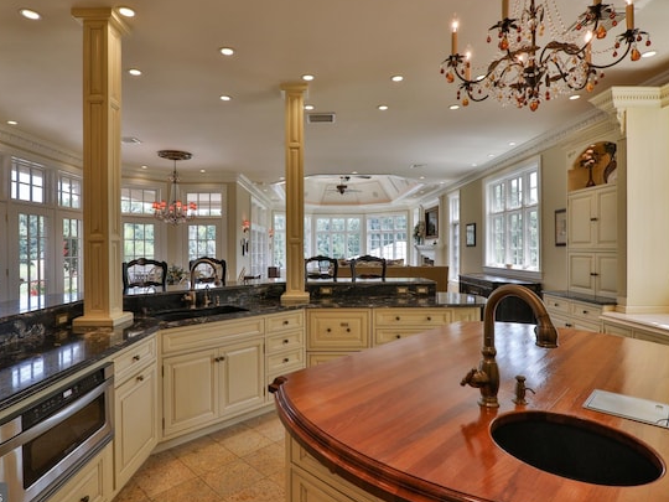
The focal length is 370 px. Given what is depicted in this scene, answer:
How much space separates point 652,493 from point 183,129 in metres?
5.49

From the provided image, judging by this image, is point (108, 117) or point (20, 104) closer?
point (108, 117)

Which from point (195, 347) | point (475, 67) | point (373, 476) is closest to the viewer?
point (373, 476)

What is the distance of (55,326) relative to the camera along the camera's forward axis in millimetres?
2266

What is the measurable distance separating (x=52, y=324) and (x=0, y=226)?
383 centimetres

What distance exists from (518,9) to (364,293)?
8.76 feet

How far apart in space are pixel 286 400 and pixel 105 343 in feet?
4.60

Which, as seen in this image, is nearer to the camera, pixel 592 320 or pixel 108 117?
pixel 108 117

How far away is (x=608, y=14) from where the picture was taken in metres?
1.71

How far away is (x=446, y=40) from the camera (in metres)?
2.92

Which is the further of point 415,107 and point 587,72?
point 415,107

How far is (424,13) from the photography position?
2575 millimetres

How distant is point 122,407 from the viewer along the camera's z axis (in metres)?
1.99

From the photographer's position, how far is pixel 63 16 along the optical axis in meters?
2.48

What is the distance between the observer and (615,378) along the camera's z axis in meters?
1.36

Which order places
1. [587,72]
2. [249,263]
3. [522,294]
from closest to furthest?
[522,294] → [587,72] → [249,263]

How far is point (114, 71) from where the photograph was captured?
2.48 metres

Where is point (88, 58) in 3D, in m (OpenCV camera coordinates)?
(-1.64, -1.28, 2.40)

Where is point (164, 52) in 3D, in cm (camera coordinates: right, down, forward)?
(-142, -164, 301)

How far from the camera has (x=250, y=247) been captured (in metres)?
9.65

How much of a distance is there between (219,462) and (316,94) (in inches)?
135

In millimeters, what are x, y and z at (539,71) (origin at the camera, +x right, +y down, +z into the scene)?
(1143, -1008, 2134)

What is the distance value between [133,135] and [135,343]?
4.20 metres
